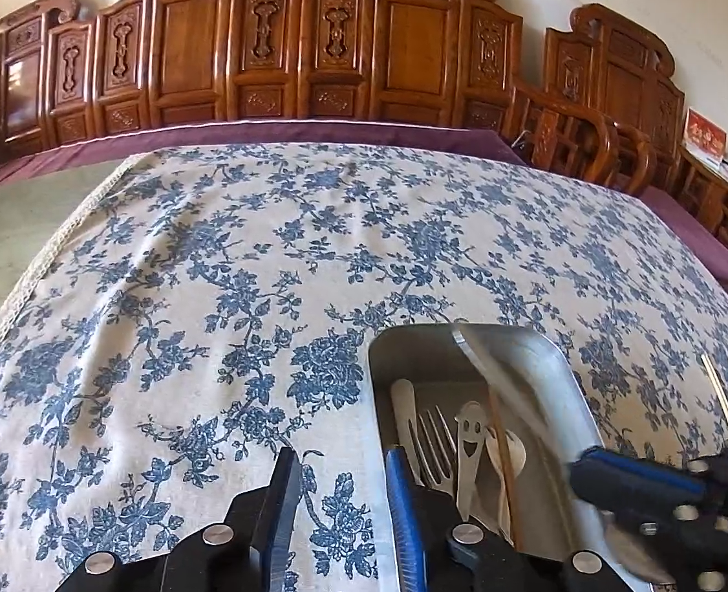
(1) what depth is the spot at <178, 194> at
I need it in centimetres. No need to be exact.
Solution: Looks like 45 centimetres.
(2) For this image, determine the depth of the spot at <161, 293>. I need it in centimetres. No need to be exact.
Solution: Roughly 31 centimetres from the viewpoint.
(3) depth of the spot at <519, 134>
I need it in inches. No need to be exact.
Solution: Estimated at 45 inches.
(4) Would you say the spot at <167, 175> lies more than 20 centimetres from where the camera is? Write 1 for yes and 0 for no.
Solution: 1
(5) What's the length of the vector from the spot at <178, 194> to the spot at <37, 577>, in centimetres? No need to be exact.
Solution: Approximately 44 centimetres.
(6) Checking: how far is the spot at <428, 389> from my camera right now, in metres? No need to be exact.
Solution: 0.25 metres from the camera.
